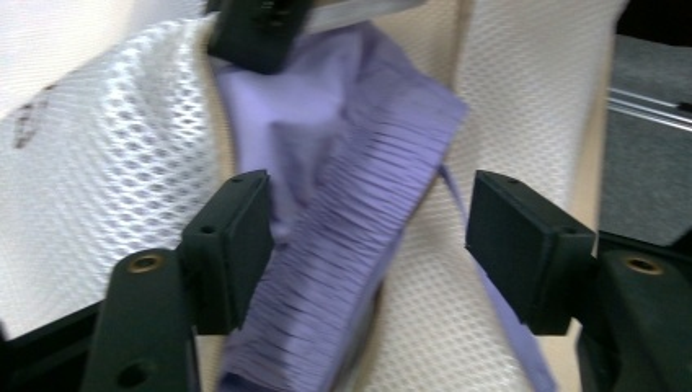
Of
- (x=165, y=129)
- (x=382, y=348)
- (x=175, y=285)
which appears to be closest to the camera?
(x=175, y=285)

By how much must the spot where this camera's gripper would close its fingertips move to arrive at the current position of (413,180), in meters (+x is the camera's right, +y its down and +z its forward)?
(0.018, -0.008, 0.035)

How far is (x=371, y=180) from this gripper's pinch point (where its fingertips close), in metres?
0.036

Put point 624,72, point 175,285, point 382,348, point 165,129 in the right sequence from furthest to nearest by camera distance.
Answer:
point 624,72
point 382,348
point 165,129
point 175,285

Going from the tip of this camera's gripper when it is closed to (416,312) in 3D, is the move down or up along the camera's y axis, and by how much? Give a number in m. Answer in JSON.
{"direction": "down", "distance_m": 0.048}

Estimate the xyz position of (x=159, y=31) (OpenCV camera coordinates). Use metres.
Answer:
(-0.059, -0.052, 0.112)

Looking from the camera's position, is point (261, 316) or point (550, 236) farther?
point (261, 316)

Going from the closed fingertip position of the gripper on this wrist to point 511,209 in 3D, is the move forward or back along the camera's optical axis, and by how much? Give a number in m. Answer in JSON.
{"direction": "back", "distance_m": 0.026}

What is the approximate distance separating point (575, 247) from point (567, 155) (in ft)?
0.430

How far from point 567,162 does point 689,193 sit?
3.256 feet

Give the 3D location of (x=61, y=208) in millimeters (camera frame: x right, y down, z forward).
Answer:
(-92, 4, 114)

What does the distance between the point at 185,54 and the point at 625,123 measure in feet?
3.844

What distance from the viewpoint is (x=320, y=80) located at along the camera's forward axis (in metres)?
0.136

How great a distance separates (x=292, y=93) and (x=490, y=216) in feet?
0.262

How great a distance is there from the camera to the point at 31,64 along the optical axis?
23.1cm

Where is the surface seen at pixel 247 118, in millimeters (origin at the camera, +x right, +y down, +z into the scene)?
(-34, -27, 121)

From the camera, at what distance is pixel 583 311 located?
0.243 feet

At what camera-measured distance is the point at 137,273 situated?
66mm

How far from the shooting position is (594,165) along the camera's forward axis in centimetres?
19.5

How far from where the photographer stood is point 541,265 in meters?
0.075

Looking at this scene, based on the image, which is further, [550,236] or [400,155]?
[400,155]

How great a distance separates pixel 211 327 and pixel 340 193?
0.081 meters

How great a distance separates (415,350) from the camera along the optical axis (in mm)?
145

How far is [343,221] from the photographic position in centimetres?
14.7

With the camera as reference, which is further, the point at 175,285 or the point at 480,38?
the point at 480,38

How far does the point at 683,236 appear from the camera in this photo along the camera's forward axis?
344mm

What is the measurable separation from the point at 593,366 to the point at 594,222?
0.141 m
